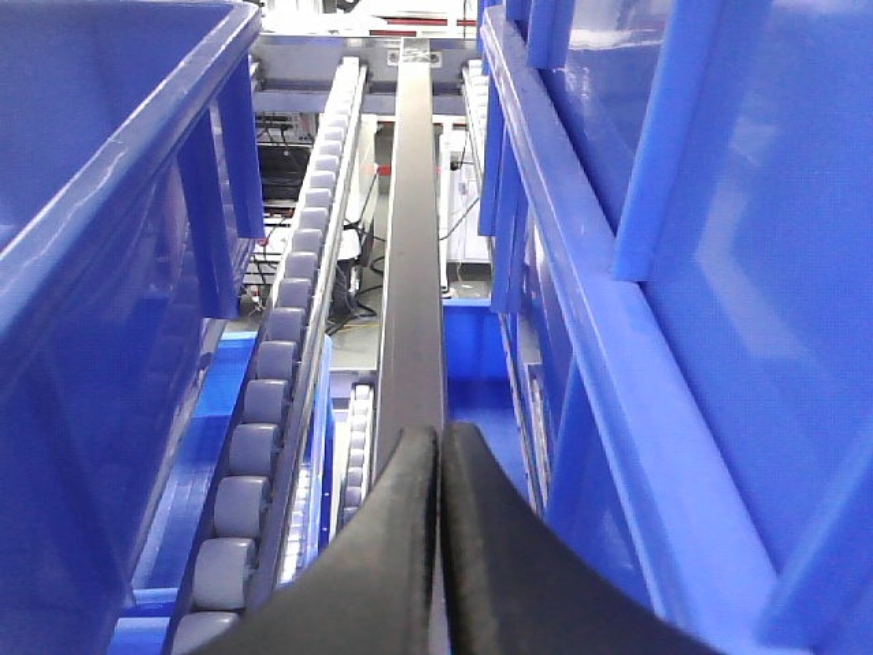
For the fingers to point straight at the smaller blue bin seen at (131, 214), how much horizontal and vertical travel is needed (cm)? Roughly is fine. Answer in JSON. Use signs: + is right and down.
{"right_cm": -11, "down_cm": -1}
How far forward, along the gripper's axis, is the smaller blue bin seen at (131, 214) from the tips of the jaws (cm)? Roughly is fine. Answer in JSON.
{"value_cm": 14}
